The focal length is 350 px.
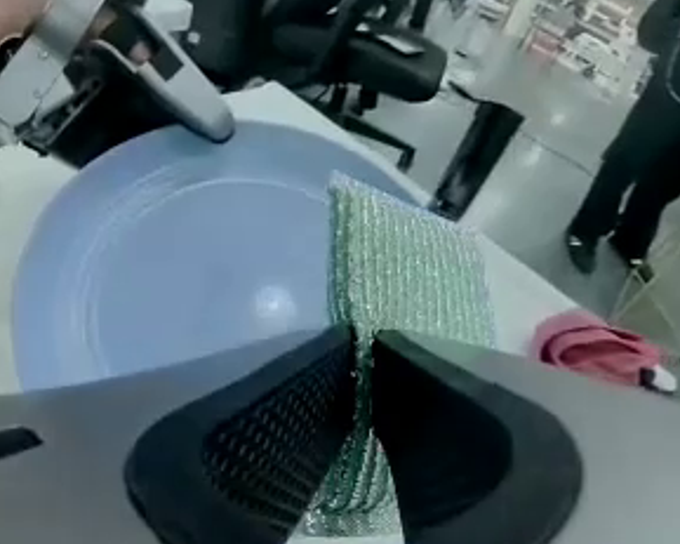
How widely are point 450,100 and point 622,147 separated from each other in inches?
46.03

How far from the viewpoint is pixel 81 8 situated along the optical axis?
13.2 cm

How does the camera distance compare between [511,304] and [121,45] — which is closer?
[121,45]

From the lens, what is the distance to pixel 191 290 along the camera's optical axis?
209mm

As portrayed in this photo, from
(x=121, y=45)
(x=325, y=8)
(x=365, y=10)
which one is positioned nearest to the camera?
(x=121, y=45)

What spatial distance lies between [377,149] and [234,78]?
646mm

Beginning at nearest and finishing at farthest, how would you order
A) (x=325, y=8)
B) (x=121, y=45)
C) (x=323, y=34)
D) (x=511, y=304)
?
(x=121, y=45)
(x=511, y=304)
(x=323, y=34)
(x=325, y=8)

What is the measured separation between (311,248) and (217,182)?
7.9 centimetres

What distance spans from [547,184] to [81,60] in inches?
75.27

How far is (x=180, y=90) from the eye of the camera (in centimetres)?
19.4

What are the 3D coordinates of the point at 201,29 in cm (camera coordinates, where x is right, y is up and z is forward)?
(-52.3, 83.0, 102.7)

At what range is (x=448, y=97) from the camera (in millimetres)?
1951

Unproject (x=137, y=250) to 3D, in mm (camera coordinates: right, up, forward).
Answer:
(-119, 7, 199)

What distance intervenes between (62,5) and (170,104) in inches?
3.43

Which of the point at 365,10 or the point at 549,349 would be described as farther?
the point at 365,10

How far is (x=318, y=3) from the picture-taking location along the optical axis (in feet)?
2.935

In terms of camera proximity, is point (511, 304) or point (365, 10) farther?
point (365, 10)

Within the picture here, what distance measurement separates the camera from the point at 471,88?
2.180 metres

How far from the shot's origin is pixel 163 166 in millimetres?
214

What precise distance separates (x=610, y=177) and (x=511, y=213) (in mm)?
423

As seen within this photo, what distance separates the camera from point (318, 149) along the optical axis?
25.4 centimetres

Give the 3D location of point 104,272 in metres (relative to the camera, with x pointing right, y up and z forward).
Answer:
(-0.132, -0.006, 0.188)

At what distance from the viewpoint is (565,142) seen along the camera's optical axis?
6.614ft
